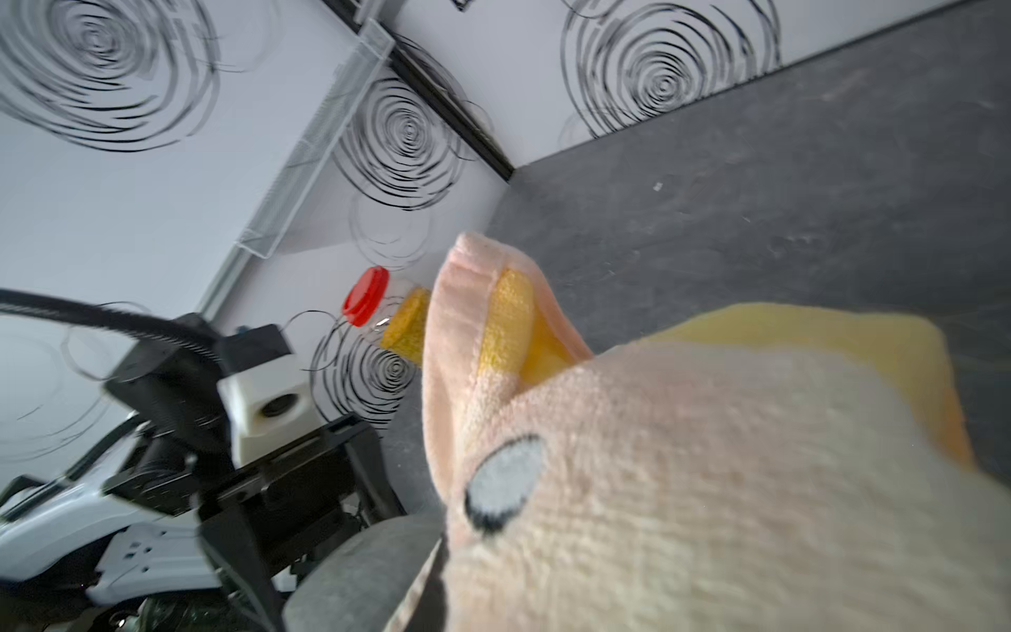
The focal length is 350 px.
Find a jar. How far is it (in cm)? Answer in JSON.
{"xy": [387, 301], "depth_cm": 60.9}
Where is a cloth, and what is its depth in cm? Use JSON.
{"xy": [732, 475], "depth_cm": 4.8}
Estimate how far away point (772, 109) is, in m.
0.41
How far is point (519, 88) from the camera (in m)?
0.71
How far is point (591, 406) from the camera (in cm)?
6.0
